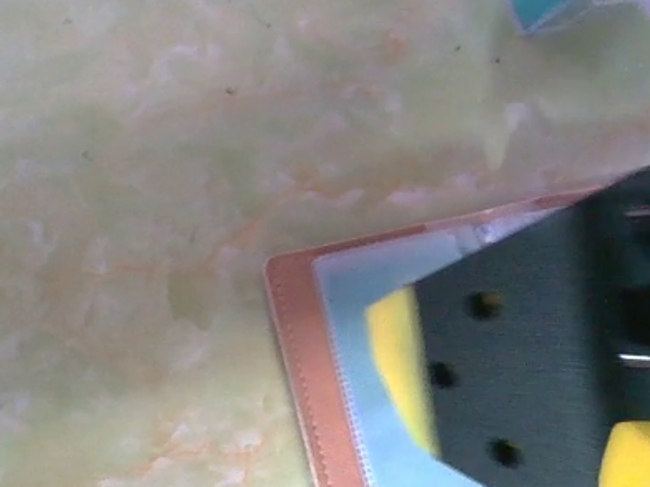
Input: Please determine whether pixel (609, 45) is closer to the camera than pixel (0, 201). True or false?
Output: false
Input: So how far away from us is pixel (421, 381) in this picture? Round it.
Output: about 5 inches
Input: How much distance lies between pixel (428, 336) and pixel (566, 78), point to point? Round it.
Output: about 7 inches
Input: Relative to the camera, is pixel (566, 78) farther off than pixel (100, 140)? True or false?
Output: true
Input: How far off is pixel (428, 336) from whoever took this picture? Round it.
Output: about 5 inches
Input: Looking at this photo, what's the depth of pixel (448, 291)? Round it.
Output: about 5 inches
